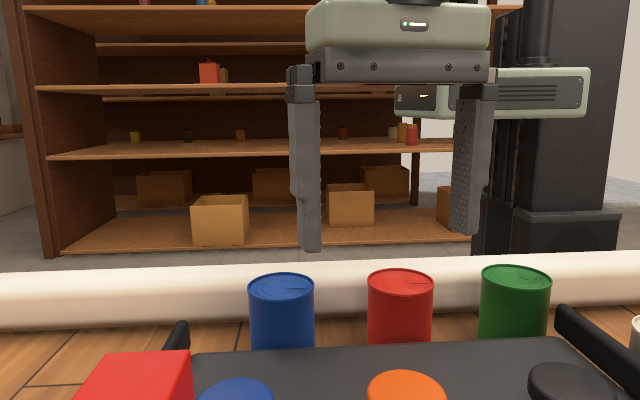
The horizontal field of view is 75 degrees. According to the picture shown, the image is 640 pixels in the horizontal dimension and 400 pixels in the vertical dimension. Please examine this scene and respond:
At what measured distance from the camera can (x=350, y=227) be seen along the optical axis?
3.906 metres

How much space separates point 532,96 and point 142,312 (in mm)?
731

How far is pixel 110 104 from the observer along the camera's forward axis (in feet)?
17.359

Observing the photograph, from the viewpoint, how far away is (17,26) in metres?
2.975

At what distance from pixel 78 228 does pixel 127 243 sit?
0.505 meters

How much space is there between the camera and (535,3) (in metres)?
0.754

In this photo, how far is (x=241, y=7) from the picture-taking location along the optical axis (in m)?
3.068

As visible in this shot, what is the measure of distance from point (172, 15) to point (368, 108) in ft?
9.482

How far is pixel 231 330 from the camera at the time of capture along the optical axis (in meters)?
0.563

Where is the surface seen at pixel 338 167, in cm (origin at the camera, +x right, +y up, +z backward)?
(24.8, 43.5, -564.0)

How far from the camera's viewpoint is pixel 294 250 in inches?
136.49

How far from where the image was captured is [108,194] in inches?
167.48

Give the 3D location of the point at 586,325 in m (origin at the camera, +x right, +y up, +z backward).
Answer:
(0.266, -0.125, -0.420)

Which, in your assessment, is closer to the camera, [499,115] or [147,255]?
[499,115]

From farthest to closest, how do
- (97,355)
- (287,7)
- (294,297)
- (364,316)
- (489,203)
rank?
(287,7)
(489,203)
(364,316)
(97,355)
(294,297)

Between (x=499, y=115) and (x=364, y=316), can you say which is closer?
(x=364, y=316)

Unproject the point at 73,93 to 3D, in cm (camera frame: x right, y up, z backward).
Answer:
(-212.6, 91.8, -363.0)

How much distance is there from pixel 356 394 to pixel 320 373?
0.044 meters

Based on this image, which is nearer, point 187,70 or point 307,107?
point 307,107

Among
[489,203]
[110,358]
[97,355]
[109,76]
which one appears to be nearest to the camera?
[110,358]

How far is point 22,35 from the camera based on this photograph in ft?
9.905

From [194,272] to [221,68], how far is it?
360.7cm

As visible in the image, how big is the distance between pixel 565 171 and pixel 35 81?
3.515 m
